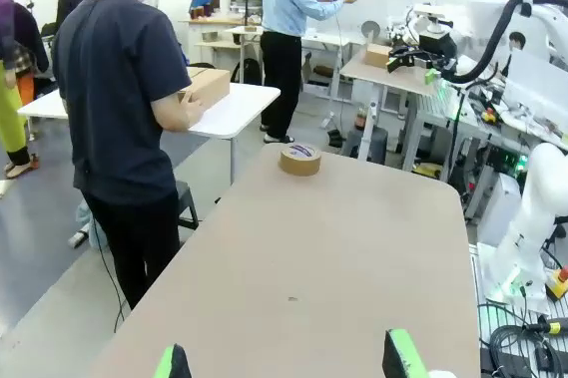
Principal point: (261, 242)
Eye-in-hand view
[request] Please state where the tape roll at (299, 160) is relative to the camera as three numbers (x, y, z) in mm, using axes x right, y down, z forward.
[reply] [108, -210, 917]
